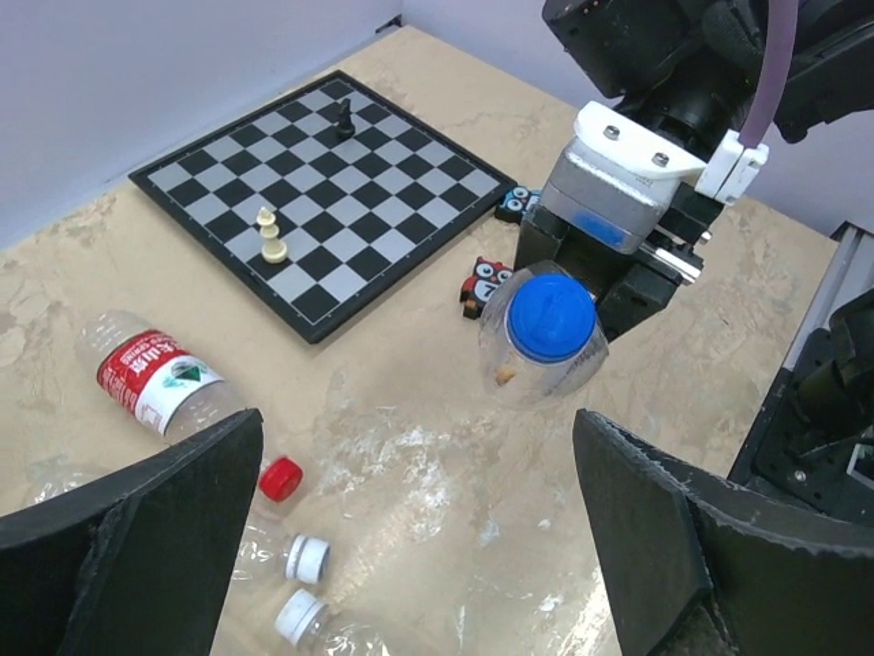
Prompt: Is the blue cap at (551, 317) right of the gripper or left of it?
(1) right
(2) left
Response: (1) right

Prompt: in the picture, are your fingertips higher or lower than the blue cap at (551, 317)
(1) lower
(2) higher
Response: (1) lower

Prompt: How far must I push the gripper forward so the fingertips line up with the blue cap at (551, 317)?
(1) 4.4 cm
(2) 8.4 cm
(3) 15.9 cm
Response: (1) 4.4 cm

